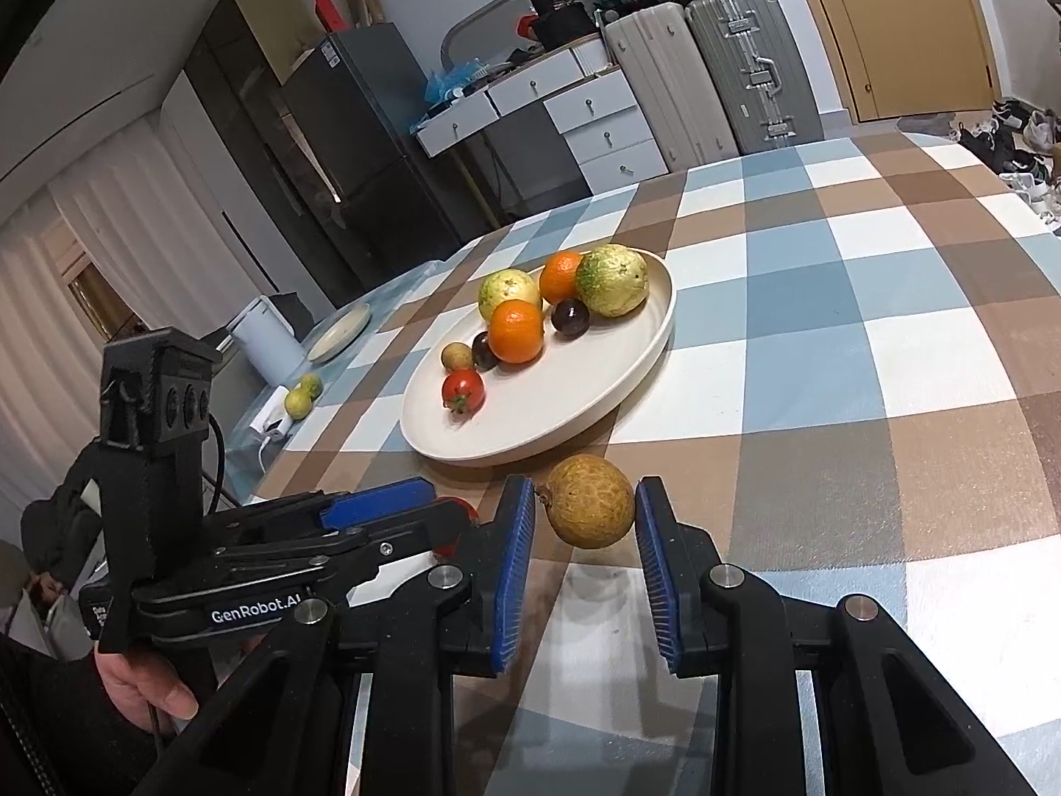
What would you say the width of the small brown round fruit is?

25 millimetres

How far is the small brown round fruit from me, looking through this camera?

117 millimetres

